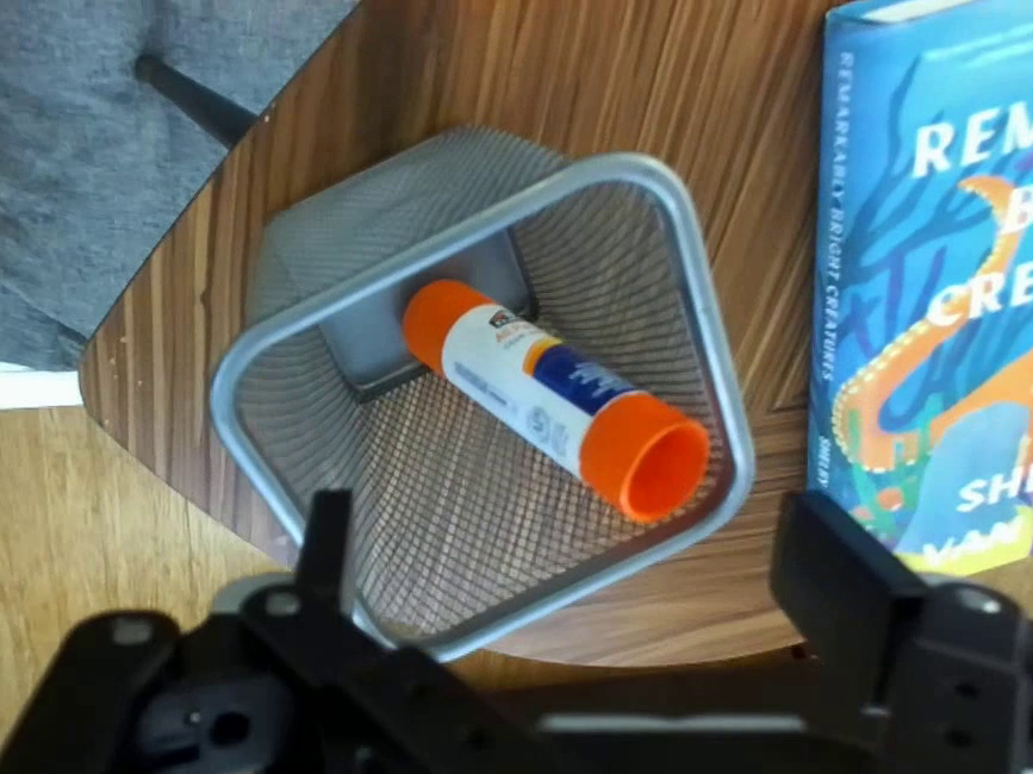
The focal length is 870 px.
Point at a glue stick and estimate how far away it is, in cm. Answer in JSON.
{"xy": [520, 375], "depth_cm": 22.9}
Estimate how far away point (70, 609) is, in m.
1.553
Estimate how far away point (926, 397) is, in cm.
31.2
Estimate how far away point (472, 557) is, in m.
0.347
